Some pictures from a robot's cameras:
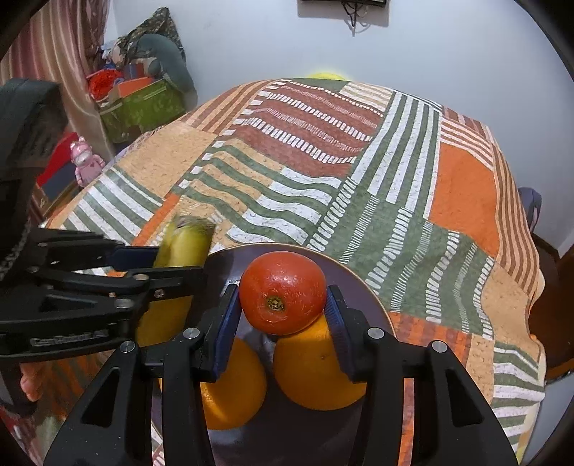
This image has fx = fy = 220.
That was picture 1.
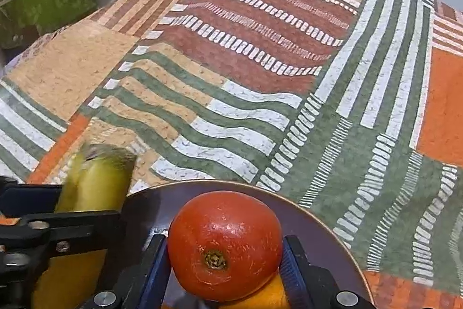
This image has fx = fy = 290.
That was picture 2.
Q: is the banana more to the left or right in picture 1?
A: left
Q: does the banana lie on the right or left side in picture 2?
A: left
